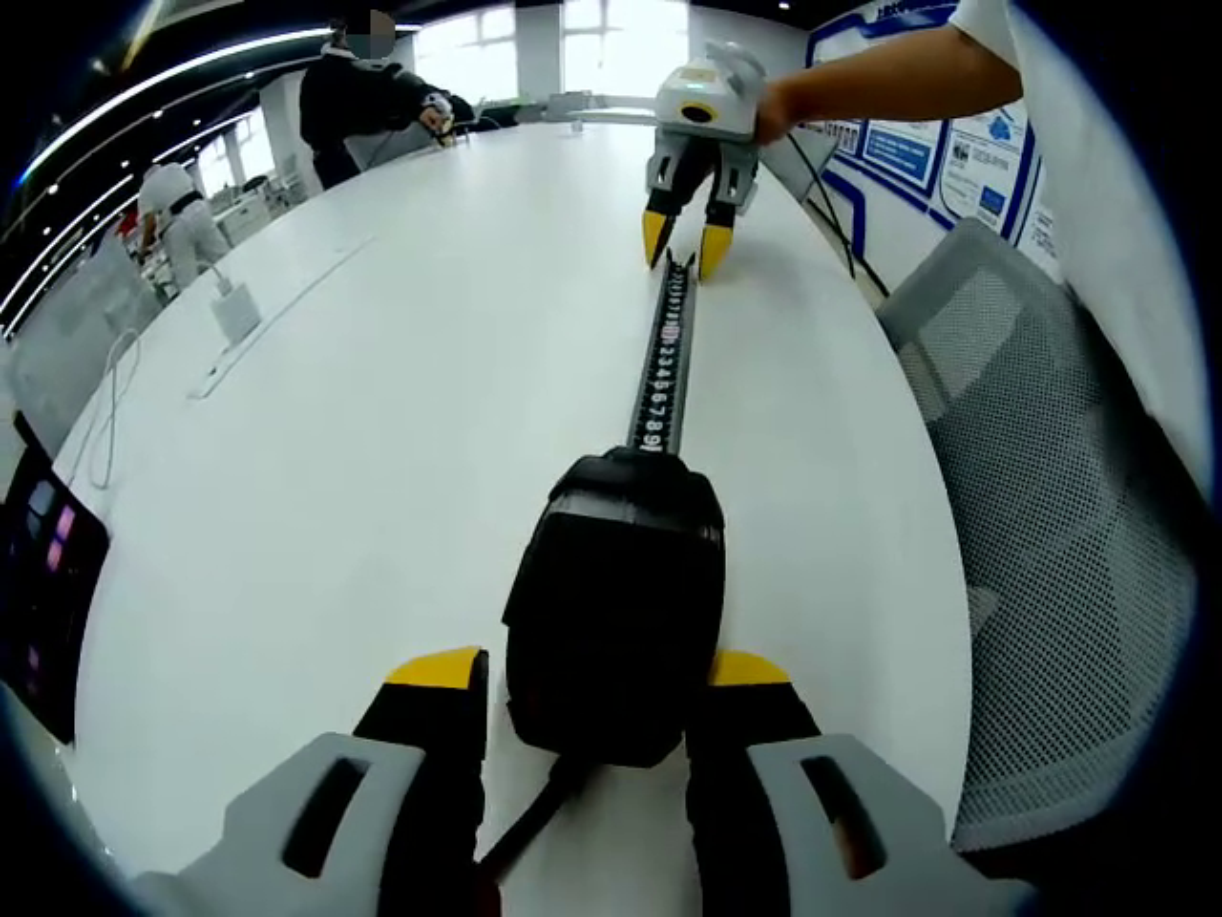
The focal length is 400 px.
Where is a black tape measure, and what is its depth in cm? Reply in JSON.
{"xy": [613, 612], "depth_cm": 7.0}
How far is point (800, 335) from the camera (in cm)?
27.0
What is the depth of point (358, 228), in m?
0.45
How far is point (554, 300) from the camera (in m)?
0.28
